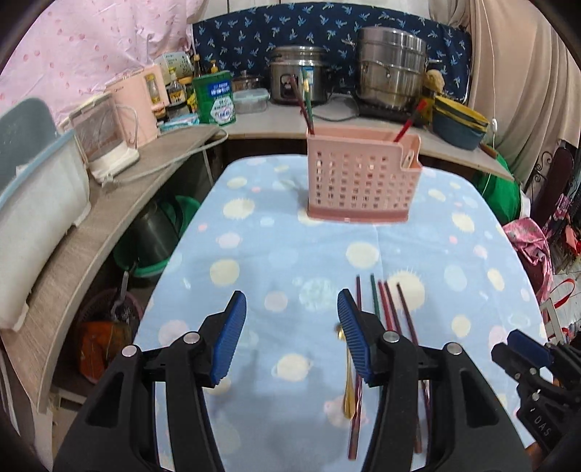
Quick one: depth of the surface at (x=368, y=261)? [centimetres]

31 centimetres.

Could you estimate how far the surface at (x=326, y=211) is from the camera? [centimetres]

37 centimetres.

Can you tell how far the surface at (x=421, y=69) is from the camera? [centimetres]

53 centimetres.

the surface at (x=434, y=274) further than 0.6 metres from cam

No.

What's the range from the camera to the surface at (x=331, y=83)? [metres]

0.95 metres.

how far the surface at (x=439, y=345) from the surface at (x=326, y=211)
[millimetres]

274 millimetres.

